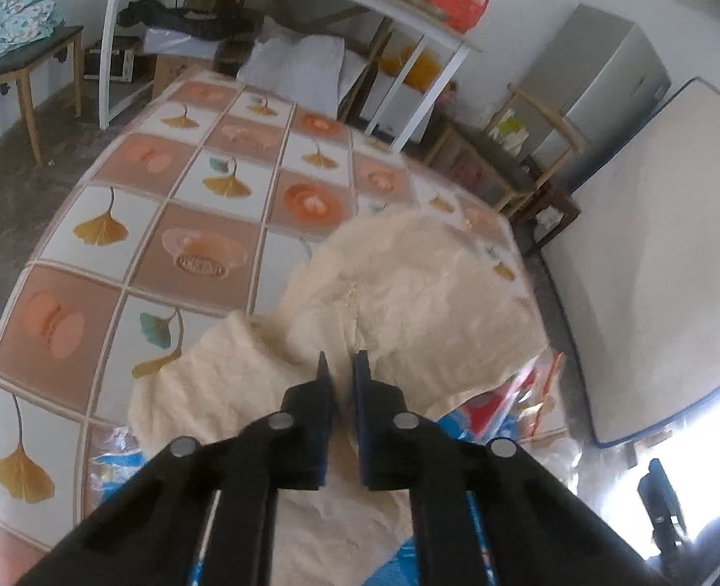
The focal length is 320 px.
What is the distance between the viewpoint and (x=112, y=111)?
807mm

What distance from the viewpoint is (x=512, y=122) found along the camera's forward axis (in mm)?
1650

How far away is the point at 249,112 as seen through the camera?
15.18 inches

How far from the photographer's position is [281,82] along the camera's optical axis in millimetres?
1111

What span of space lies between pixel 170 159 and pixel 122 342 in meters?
0.208

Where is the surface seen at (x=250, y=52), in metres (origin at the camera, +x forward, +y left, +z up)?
(0.885, 0.405, 0.915)

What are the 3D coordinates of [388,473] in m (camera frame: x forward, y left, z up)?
(0.070, -0.008, -0.045)

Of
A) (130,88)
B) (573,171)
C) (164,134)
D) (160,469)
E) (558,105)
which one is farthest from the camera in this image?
(573,171)

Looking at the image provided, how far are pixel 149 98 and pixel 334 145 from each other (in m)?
1.254

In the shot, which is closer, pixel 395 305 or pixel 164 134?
pixel 395 305

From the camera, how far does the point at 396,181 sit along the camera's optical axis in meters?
0.441

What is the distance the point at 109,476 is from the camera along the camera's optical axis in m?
0.117

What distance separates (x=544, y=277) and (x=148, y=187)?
1949 mm

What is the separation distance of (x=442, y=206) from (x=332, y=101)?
112.7cm

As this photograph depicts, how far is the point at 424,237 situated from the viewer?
0.565 ft

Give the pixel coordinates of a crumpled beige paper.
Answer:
(420, 296)

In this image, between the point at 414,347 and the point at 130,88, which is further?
the point at 130,88

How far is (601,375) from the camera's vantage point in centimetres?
122.1
